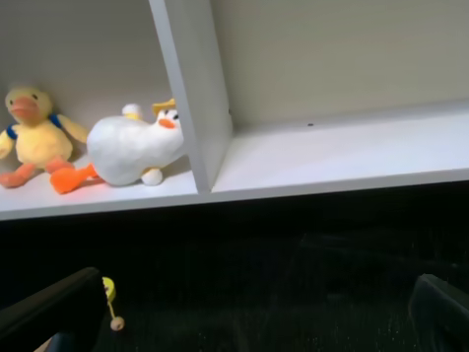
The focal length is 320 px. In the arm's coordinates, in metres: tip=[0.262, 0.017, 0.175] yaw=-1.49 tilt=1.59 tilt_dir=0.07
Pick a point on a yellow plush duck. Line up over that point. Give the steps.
Yellow plush duck: at (32, 135)
Going straight down, the gripper lands: below the image
Offset right in the image ≈ -0.305 m
Offset up in the image ≈ 0.314 m
Image right, in the arm's axes = (cos(yaw), sin(yaw)) = (cos(-1.49), sin(-1.49)) = (0.081, -0.997)
Image up, in the arm's axes = (-sin(yaw), cos(yaw)) = (0.997, 0.081)
Move = offset right × image right + offset up × image up = -0.305 × (0.081, -0.997) + 0.314 × (0.997, 0.081) = (0.288, 0.330) m
Goal = tip + move = (0.262, 0.017) + (0.288, 0.330) = (0.550, 0.347) m
Distance to move = √(0.288² + 0.330²) = 0.438 m
Lined up before moving (within 0.02 m)? 0.438 ≥ 0.02, so no
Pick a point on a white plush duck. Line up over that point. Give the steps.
White plush duck: at (131, 145)
Going straight down, the gripper lands: below the image
Offset right in the image ≈ -0.140 m
Offset up in the image ≈ 0.232 m
Image right, in the arm's axes = (cos(yaw), sin(yaw)) = (cos(-1.49), sin(-1.49)) = (0.081, -0.997)
Image up, in the arm's axes = (-sin(yaw), cos(yaw)) = (0.997, 0.081)
Move = offset right × image right + offset up × image up = -0.140 × (0.081, -0.997) + 0.232 × (0.997, 0.081) = (0.220, 0.158) m
Goal = tip + move = (0.262, 0.017) + (0.220, 0.158) = (0.482, 0.175) m
Distance to move = √(0.220² + 0.158²) = 0.271 m
Lined up before moving (within 0.02 m)? 0.271 ≥ 0.02, so no
